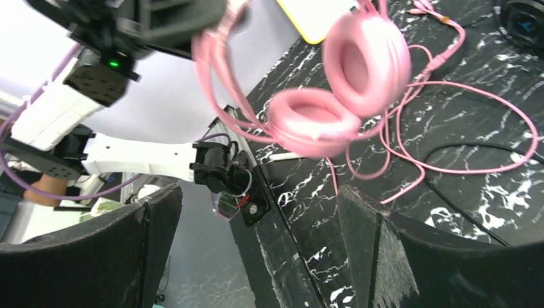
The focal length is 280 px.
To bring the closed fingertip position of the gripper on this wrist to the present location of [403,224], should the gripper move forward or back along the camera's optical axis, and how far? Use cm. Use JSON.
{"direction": "back", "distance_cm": 6.0}

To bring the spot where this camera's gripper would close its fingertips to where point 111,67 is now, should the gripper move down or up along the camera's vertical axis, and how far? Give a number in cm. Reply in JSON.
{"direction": "up", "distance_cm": 11.7}

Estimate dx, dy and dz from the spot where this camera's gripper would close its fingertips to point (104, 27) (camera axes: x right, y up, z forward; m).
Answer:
(-0.165, 0.151, 0.135)

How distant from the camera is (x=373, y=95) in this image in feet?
0.859

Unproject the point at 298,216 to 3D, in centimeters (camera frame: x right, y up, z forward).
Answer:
(4.7, -10.8, 50.6)

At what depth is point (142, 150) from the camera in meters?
0.516

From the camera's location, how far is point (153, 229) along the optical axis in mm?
113

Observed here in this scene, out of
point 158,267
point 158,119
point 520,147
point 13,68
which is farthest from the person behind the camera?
point 158,119

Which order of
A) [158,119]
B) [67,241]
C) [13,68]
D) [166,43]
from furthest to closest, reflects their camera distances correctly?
[158,119] > [13,68] > [166,43] > [67,241]

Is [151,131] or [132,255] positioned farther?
[151,131]

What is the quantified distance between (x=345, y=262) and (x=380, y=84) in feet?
0.902

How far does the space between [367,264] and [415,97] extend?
16.35 inches

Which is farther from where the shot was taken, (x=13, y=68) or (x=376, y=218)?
(x=13, y=68)

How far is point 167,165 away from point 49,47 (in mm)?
397

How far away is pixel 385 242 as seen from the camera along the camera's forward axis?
3.50 inches

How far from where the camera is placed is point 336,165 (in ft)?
1.621

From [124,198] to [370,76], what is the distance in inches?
41.64

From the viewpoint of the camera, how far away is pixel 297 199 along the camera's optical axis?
1.717ft

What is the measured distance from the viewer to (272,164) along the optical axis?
0.612 m

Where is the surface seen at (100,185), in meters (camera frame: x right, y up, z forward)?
(-0.806, -0.132, 1.292)

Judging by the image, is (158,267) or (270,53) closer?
(158,267)

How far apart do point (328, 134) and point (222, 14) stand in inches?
5.82

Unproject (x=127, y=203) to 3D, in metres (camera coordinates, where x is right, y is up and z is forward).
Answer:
(-0.531, -0.169, 1.012)

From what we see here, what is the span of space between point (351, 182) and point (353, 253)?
1.159 ft

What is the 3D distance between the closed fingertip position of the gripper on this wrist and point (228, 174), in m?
0.408

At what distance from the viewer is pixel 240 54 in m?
0.751

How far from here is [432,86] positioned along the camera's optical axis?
17.14 inches
